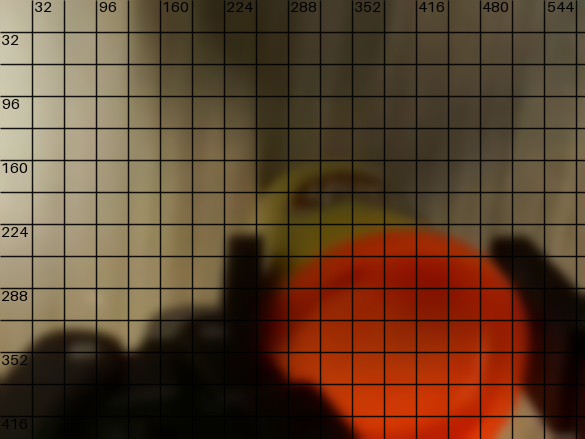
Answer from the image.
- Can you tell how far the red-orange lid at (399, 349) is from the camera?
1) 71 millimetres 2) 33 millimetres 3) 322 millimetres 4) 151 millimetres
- 4) 151 millimetres
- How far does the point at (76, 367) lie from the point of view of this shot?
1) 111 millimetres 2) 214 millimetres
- 1) 111 millimetres
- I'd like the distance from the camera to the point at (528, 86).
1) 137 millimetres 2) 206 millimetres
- 2) 206 millimetres
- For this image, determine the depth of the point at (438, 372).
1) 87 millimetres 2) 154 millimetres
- 2) 154 millimetres
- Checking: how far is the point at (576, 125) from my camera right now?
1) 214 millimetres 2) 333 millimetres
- 1) 214 millimetres
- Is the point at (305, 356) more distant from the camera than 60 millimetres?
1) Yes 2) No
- 1) Yes
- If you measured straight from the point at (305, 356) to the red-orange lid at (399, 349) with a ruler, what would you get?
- 17 millimetres
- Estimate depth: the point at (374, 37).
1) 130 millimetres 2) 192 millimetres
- 2) 192 millimetres
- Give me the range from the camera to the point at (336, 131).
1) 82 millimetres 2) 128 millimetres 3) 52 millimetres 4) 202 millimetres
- 4) 202 millimetres
